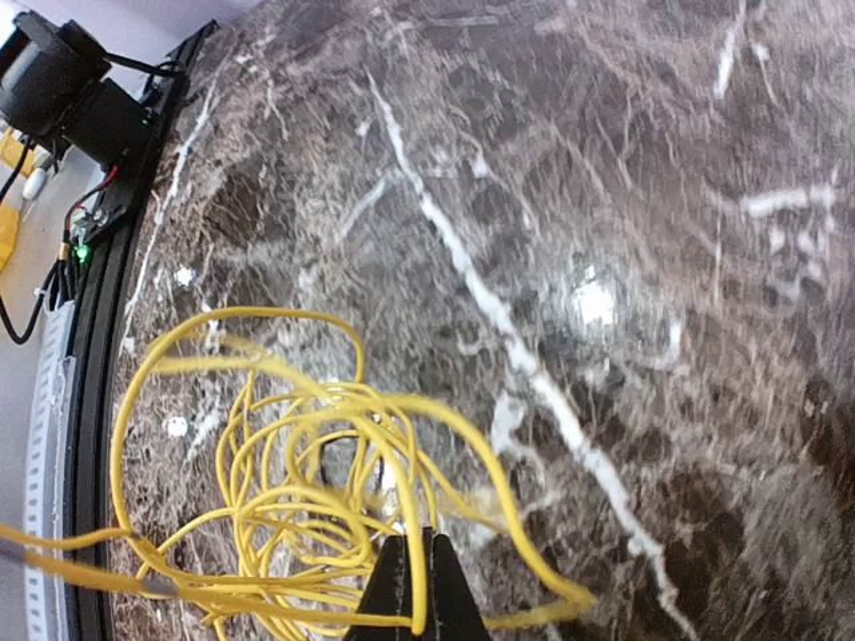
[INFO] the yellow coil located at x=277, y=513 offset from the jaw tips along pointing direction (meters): 0.037
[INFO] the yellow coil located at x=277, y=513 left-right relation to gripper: left
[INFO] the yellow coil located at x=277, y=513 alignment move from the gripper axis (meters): 0.047 to the left; 0.032 down
